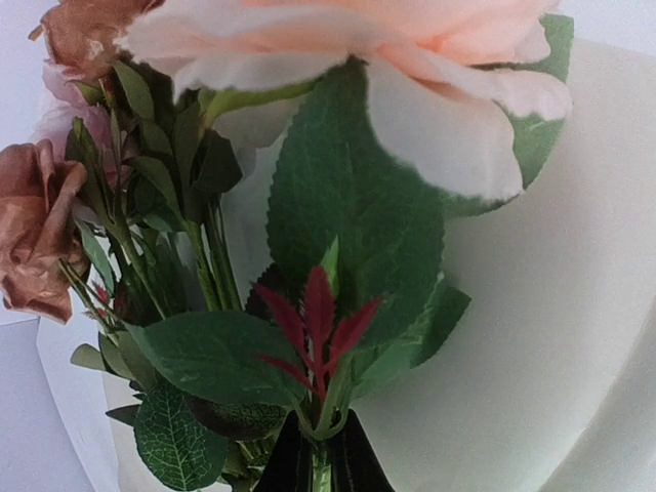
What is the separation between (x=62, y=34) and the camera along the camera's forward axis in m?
0.084

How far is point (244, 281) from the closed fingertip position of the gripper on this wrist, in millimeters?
56

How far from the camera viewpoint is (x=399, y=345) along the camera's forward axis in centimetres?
7.7

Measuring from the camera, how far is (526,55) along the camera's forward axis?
0.060 metres

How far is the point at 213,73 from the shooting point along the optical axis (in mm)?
76

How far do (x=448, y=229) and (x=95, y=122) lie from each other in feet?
0.405

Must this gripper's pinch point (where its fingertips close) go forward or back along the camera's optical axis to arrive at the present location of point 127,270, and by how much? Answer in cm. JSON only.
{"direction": "forward", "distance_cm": 1.9}

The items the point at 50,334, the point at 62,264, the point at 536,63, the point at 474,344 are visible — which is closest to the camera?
the point at 536,63

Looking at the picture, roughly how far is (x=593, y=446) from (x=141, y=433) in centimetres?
12.7

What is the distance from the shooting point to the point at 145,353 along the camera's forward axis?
7.7 centimetres

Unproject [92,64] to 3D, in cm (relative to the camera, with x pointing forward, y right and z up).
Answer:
(9.5, -8.0, 6.4)

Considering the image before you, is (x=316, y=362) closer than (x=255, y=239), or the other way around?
(x=316, y=362)

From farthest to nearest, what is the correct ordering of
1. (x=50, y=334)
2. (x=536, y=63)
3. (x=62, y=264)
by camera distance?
(x=50, y=334), (x=62, y=264), (x=536, y=63)

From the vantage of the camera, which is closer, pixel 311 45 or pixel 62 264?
pixel 311 45

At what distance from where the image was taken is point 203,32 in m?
0.070

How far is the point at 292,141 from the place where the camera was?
7.0 cm

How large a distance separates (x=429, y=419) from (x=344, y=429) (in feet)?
0.083

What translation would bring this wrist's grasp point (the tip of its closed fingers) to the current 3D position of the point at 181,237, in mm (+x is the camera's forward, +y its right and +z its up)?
(35, -56, 55)

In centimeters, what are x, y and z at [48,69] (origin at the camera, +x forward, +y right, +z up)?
(10.1, -11.0, 7.2)

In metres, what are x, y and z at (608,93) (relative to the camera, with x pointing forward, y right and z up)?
(0.055, 0.064, 0.034)

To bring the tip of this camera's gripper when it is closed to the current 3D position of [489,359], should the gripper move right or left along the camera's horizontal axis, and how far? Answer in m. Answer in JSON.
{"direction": "right", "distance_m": 0.040}

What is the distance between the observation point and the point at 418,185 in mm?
66

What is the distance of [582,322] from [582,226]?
0.022 m

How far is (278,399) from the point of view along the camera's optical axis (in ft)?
0.246

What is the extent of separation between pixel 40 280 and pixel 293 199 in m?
0.105

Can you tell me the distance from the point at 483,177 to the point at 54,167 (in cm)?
11.4

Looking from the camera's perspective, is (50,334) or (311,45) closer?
(311,45)
